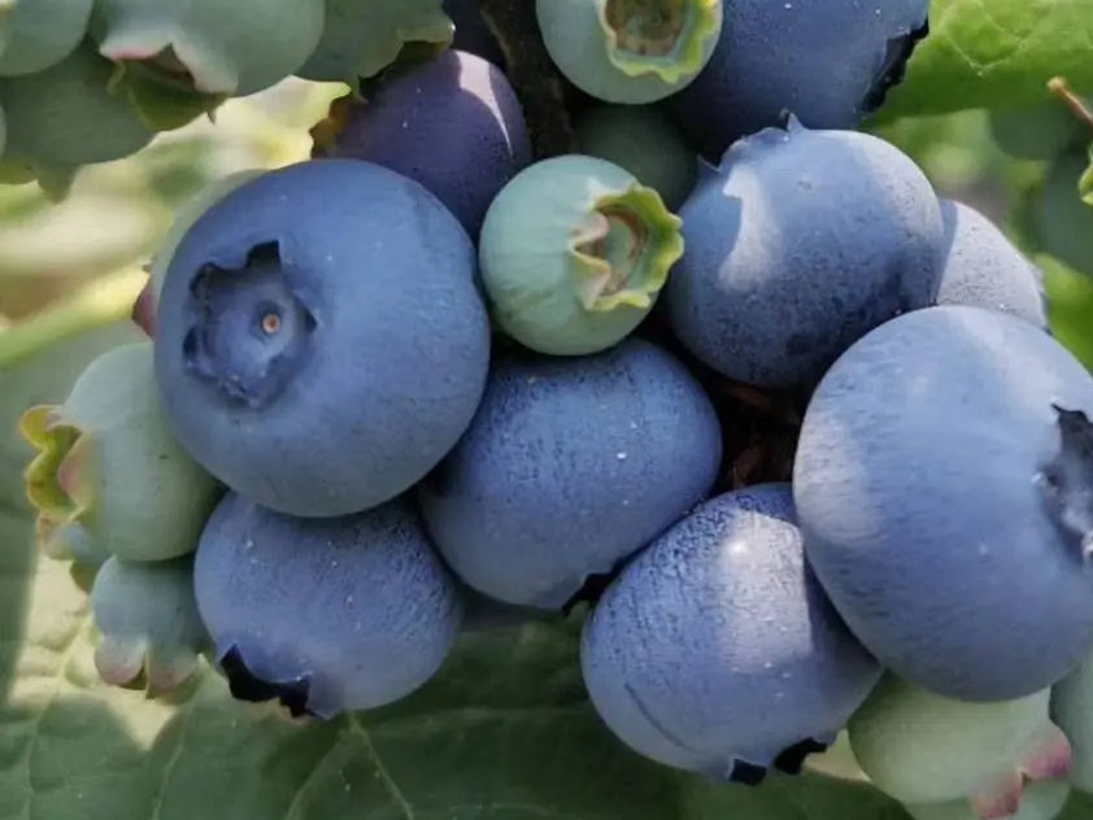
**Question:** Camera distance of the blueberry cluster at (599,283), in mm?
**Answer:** 123 millimetres

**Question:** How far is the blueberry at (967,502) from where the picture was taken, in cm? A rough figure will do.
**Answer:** 12 centimetres

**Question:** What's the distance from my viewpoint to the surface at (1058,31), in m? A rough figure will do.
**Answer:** 0.16 metres

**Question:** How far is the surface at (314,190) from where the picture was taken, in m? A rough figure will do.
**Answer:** 0.12 metres

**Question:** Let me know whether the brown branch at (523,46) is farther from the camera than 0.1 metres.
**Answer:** yes

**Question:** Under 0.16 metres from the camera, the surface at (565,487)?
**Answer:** yes

